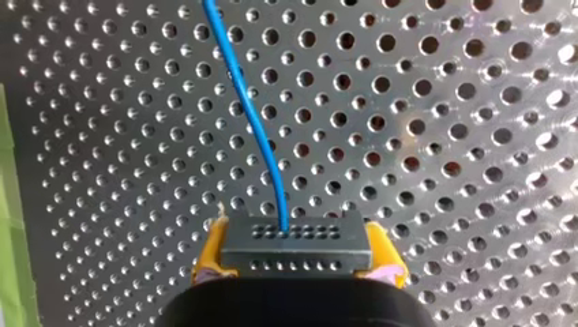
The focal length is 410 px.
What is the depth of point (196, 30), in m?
0.229
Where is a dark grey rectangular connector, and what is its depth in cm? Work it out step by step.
Pixel: (322, 248)
Edge pixels: (222, 245), (368, 245)
Apparent size = 368 - 222 = 146 px
True size ≈ 4.0 cm
Distance from the camera = focal length × true size / apparent size = 410 × 4.0 / 146 = 11.2 cm
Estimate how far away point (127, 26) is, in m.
0.240
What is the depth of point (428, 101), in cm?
20.6
